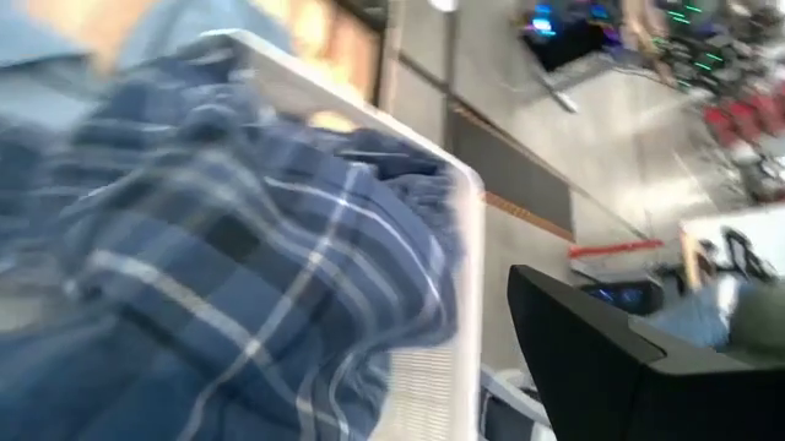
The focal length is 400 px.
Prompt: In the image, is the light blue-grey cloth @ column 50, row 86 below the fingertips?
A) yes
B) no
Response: B

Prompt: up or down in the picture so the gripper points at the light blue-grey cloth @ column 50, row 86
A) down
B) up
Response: B

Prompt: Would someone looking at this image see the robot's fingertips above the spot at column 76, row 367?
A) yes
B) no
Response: A

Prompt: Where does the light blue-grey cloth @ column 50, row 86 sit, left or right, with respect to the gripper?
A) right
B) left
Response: B

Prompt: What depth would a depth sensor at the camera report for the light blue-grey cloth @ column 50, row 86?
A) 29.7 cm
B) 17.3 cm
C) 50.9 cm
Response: A

